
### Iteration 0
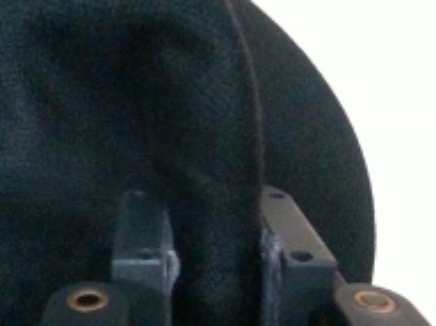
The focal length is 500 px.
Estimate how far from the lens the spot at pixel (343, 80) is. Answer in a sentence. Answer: The distance between the camera and the spot at pixel (343, 80) comes out to 168mm.
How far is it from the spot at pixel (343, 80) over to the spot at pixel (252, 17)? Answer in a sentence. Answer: A straight line from the spot at pixel (343, 80) to the spot at pixel (252, 17) would be 43mm long.
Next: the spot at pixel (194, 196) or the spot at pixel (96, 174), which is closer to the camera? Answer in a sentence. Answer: Between the spot at pixel (194, 196) and the spot at pixel (96, 174), the one closer to the camera is the spot at pixel (194, 196).
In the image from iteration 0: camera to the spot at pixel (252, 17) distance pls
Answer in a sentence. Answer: The spot at pixel (252, 17) has a depth from the camera of 140mm.
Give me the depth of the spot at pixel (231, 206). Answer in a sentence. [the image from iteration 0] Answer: The spot at pixel (231, 206) sits 90mm from the camera.

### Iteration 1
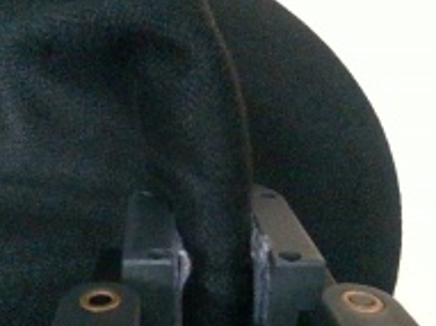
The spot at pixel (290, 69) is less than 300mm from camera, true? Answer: yes
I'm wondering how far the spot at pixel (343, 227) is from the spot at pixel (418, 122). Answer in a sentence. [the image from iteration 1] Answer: Measured point to point, the spot at pixel (418, 122) and the spot at pixel (343, 227) are 63mm apart.
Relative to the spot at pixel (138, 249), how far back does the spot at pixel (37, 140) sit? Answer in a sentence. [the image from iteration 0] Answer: Seen from the camera, the spot at pixel (37, 140) lies further off than the spot at pixel (138, 249) by about 36mm.
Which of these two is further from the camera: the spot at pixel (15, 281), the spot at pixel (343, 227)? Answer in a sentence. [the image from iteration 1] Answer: Of the spot at pixel (15, 281) and the spot at pixel (343, 227), the one sitting further away is the spot at pixel (343, 227).
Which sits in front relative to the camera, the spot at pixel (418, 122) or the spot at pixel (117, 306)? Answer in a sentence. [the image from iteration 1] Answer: Between the spot at pixel (418, 122) and the spot at pixel (117, 306), the one that comes first in depth is the spot at pixel (117, 306).
